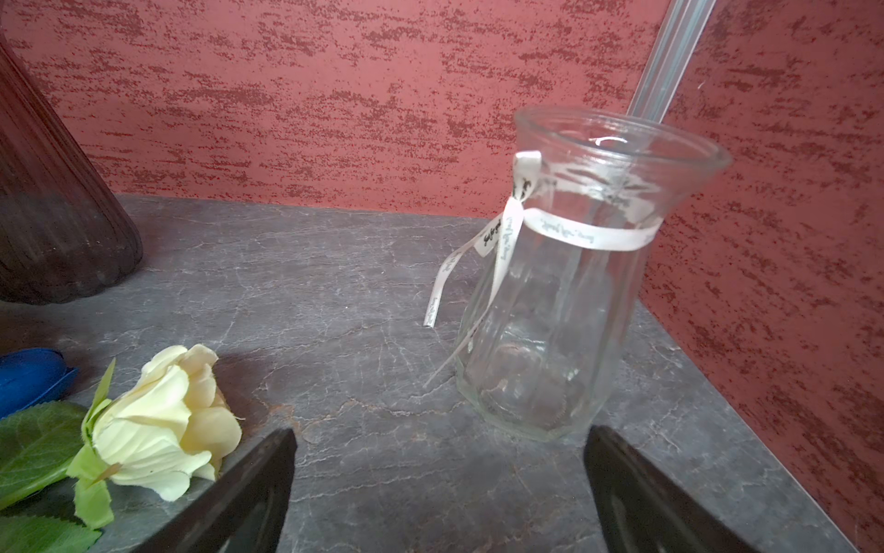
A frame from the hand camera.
Left or right of the claw is the cream rose? left
What's the remaining forward stroke to the cream rose? I need it in centimetres. Roughly is fine. Leave out the unit. 4
